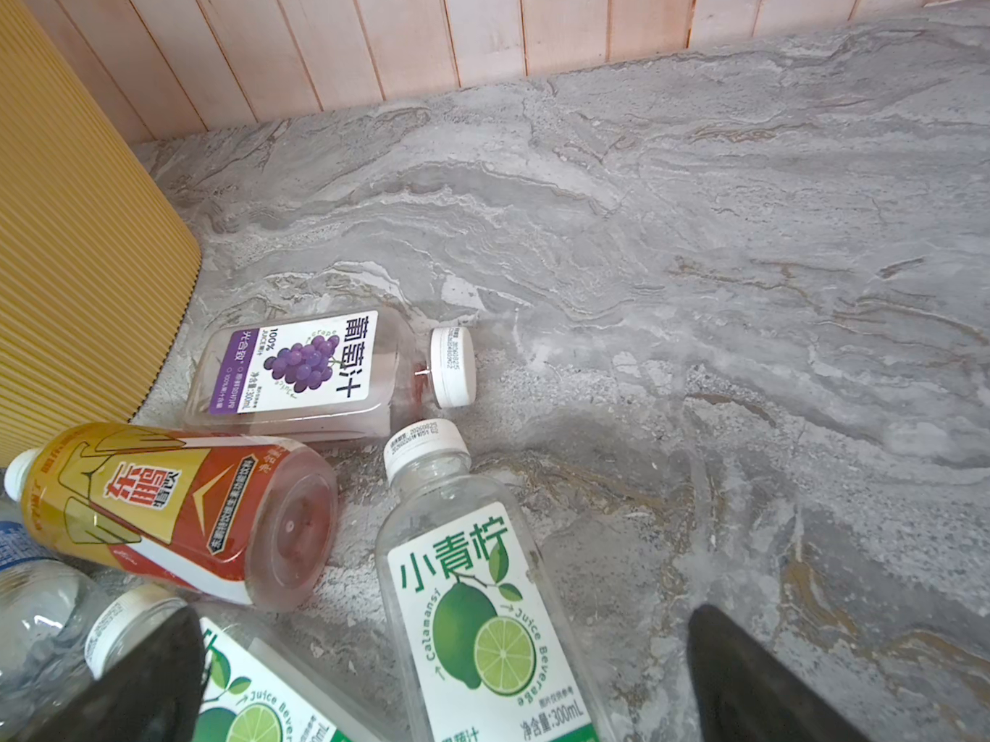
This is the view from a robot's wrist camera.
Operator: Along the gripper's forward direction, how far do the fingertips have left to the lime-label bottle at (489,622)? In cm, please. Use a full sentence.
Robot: Along the gripper's pointing direction, the lime-label bottle at (489,622) lies ahead of the fingertips by 5.8 cm.
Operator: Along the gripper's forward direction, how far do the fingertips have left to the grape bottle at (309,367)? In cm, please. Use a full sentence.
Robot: Along the gripper's pointing direction, the grape bottle at (309,367) lies ahead of the fingertips by 17.0 cm.
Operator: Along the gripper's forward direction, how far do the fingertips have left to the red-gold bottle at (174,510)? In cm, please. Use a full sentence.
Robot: Along the gripper's pointing direction, the red-gold bottle at (174,510) lies ahead of the fingertips by 9.6 cm.
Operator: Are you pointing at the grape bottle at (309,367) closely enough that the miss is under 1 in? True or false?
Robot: false
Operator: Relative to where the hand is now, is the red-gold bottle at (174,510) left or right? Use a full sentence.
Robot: With the gripper as reference, the red-gold bottle at (174,510) sits to the left.
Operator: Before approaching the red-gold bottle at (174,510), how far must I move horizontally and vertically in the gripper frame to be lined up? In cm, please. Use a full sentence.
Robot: To line the gripper up with the red-gold bottle at (174,510) in its own frame, it should move 11.1 cm to the left and 5.9 cm down.
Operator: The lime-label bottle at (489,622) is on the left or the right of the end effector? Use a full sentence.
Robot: To bring the tool in line with the lime-label bottle at (489,622), nudge it right.
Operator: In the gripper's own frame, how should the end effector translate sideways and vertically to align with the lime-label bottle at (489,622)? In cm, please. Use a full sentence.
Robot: To line the gripper up with the lime-label bottle at (489,622) in its own frame, it should move 1.9 cm to the right and 7.7 cm down.
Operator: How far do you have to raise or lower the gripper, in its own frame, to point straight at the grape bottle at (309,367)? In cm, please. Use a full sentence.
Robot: The up/down offset of the grape bottle at (309,367) from the tool axis, in the tool frame, is 3.5 cm down.
